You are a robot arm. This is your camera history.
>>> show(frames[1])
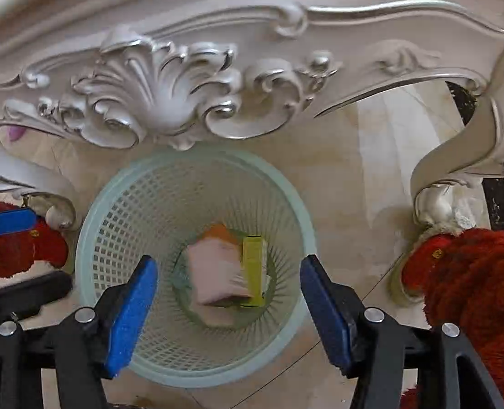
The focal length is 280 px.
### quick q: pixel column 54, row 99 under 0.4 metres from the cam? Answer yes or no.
Yes

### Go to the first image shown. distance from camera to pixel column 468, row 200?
0.384 metres

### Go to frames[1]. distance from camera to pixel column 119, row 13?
0.115 metres

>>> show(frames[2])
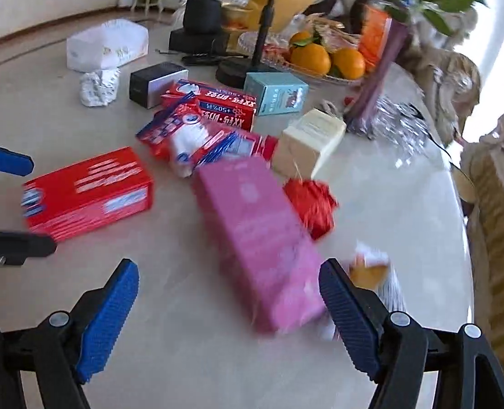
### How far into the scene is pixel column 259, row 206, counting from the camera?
0.195 metres

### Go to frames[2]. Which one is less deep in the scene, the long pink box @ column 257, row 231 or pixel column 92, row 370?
Pixel column 92, row 370

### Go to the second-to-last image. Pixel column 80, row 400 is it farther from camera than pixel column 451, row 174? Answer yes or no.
No

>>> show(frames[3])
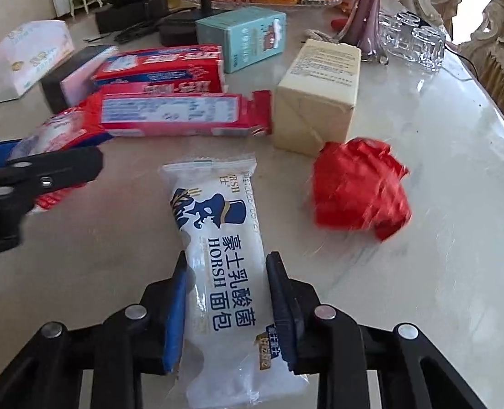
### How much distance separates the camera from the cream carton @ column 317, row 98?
0.148 metres

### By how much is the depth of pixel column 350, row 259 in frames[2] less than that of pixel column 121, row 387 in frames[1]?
0.163 metres

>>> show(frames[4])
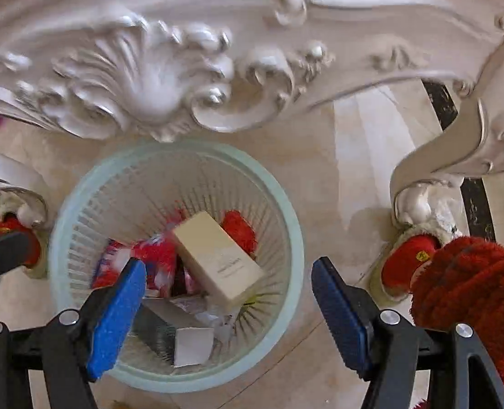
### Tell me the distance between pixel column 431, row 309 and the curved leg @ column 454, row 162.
0.176 metres

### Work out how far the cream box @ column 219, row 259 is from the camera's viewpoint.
0.275 metres

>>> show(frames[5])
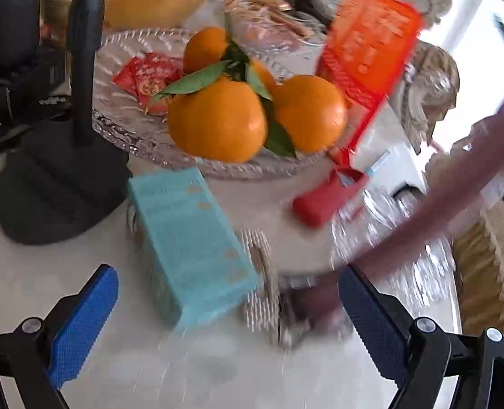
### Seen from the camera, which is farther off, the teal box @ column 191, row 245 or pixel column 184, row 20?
Pixel column 184, row 20

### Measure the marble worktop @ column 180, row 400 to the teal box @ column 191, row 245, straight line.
0.094 metres

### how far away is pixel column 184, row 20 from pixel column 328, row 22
0.968 metres

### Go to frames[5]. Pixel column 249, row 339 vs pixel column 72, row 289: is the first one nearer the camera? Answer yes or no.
No

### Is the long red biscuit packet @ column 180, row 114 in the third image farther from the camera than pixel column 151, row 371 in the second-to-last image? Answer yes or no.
No

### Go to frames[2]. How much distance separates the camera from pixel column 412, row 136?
0.426 metres

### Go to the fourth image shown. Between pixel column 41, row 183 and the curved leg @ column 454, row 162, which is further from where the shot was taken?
Pixel column 41, row 183

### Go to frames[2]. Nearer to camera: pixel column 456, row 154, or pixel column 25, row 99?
Pixel column 25, row 99

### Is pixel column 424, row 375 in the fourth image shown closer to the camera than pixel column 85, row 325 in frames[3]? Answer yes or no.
No

